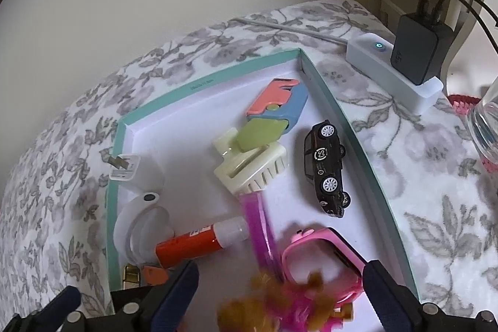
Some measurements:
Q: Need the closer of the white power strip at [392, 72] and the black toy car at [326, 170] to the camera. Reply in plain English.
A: Of the white power strip at [392, 72] and the black toy car at [326, 170], the camera is closer to the black toy car.
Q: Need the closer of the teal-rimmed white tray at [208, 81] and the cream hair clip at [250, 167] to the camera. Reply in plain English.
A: Of the teal-rimmed white tray at [208, 81] and the cream hair clip at [250, 167], the camera is closer to the cream hair clip.
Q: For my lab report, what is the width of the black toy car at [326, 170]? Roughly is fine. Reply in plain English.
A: To fit around the black toy car at [326, 170], the fingers should spread 28 mm.
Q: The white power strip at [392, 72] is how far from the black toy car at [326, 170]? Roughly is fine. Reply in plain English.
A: The black toy car at [326, 170] and the white power strip at [392, 72] are 143 mm apart.
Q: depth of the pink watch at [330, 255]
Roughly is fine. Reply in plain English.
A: From where the picture was taken, the pink watch at [330, 255] is about 161 mm away.
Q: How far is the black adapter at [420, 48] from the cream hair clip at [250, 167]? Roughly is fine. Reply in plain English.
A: Measured in 3D, the distance from the black adapter at [420, 48] to the cream hair clip at [250, 167] is 182 mm.
